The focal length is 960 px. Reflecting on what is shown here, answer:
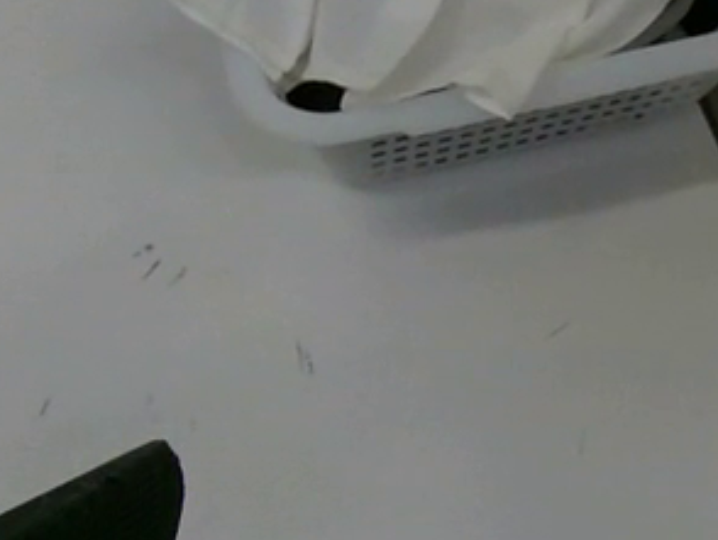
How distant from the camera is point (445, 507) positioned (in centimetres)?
41.5

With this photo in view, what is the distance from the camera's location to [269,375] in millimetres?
449

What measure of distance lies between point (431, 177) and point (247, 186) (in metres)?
0.091

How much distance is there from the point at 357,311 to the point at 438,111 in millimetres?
119

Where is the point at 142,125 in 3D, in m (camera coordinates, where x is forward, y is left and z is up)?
(0.514, 0.108, 0.072)

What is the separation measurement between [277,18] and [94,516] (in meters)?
0.306

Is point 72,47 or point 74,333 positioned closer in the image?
point 74,333

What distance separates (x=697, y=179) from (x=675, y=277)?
0.059 m

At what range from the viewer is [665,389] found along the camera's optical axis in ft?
1.414

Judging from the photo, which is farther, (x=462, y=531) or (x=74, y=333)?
(x=74, y=333)

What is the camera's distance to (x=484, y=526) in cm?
40.9

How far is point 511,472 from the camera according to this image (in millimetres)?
419

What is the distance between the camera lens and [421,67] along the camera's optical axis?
381 millimetres

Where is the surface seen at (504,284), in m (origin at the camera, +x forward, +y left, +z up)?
(0.460, -0.071, -0.007)

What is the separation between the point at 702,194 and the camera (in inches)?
18.77

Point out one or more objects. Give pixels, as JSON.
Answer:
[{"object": "basket", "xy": [526, 128]}]

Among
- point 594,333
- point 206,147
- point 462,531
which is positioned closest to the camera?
point 462,531

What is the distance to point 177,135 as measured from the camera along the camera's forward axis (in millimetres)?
511
